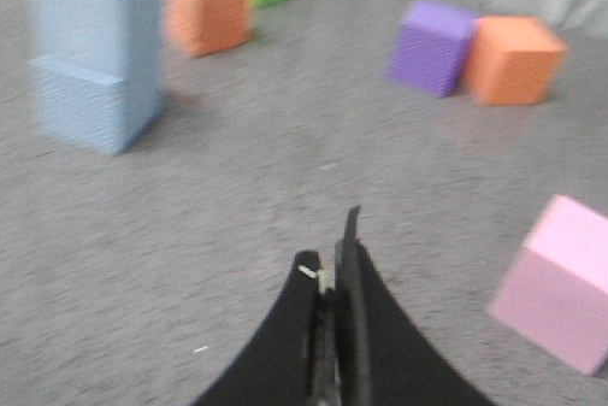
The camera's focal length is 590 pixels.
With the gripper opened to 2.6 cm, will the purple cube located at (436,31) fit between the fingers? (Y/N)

N

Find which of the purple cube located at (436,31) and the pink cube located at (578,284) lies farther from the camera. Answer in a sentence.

As for the purple cube located at (436,31) and the pink cube located at (578,284), the farther away is the purple cube.

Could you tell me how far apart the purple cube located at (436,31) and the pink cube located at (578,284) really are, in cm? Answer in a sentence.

The distance of the purple cube located at (436,31) from the pink cube located at (578,284) is about 27.3 cm.

